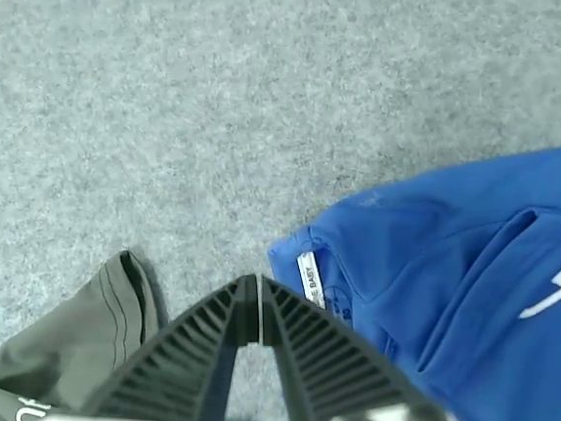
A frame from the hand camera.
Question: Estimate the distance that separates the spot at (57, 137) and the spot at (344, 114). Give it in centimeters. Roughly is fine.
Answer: Estimated: 21 cm.

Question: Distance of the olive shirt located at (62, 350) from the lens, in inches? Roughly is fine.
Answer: The camera is 11 in from the olive shirt located at (62, 350).

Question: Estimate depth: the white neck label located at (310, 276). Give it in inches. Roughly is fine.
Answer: 9 in from the camera.

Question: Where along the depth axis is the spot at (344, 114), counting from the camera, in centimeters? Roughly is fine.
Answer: 29 cm, roughly.

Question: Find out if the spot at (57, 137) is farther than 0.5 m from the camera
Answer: No

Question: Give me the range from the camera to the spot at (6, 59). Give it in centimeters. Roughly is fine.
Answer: The camera is 36 cm from the spot at (6, 59).

